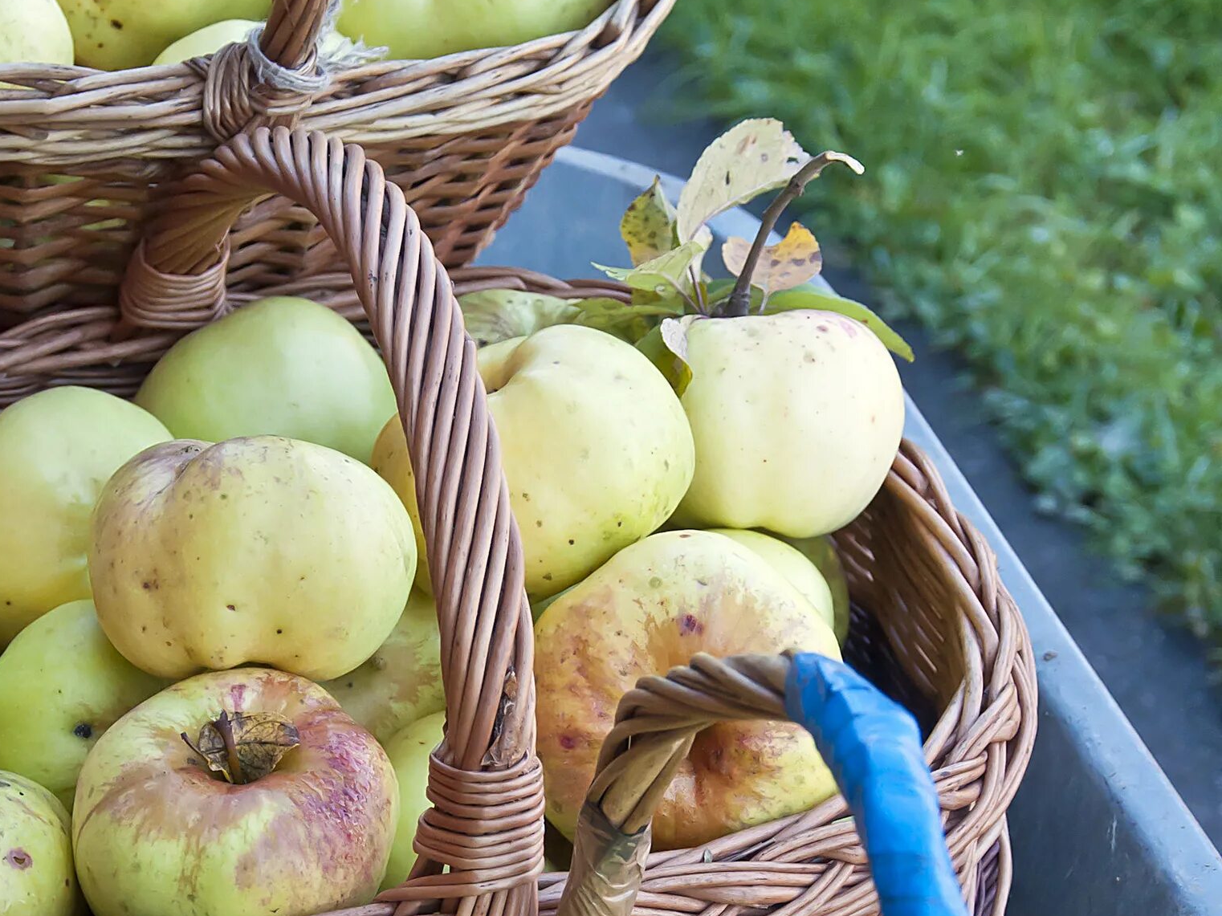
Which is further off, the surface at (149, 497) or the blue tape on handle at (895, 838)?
the surface at (149, 497)
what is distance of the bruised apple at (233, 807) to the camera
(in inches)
approx. 33.5 inches
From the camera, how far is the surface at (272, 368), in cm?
approx. 101.0 centimetres
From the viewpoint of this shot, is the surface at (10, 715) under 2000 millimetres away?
yes
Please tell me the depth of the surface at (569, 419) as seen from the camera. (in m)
approx. 0.945 metres
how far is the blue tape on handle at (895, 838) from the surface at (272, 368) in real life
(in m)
approx. 0.412 metres
